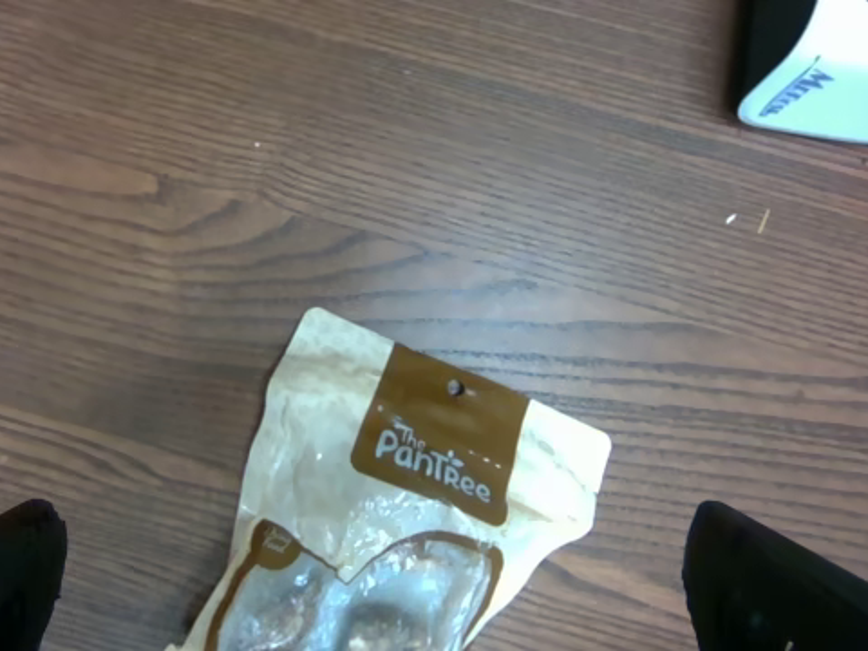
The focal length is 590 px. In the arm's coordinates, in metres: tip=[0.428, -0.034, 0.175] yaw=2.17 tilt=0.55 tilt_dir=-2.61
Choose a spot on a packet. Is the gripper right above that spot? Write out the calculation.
Packet: pixel (420, 487)
Going straight down, the gripper lands at: (348, 434)
Gap right in the picture ≈ 0.033 m
Gap up in the picture ≈ -0.023 m
Picture right, in the arm's axes = (cos(yaw), sin(yaw)) = (cos(2.17), sin(2.17)) = (-0.564, 0.826)
Picture up, in the arm's axes = (-sin(yaw), cos(yaw)) = (-0.826, -0.564)
Move = gap right * picture right + gap up * picture up = 0.033 * (-0.564, 0.826) + (-0.023) * (-0.826, -0.564) = (0.000, 0.040) m
Target = tip + move = (0.428, -0.034) + (0.000, 0.040) = (0.428, 0.006) m
Distance to move = sqrt(0.000^2 + 0.040^2) = 0.040 m
Lined up (within 0.02 m)? 0.040 >= 0.02, so no
